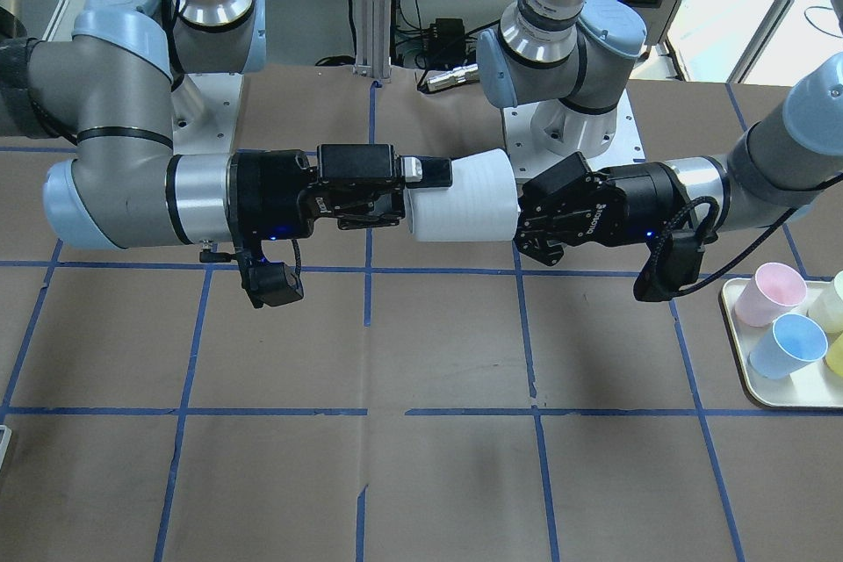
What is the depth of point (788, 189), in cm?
53.3
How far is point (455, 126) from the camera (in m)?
1.129
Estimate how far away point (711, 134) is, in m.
1.155
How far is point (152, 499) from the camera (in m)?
0.780
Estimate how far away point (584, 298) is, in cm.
96.4
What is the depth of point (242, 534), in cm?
76.5
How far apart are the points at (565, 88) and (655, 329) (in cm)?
40.2
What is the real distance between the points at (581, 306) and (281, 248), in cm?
48.4
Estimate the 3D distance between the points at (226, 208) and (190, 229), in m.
0.036
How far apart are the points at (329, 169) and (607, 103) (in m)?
0.715
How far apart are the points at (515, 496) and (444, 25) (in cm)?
200.0
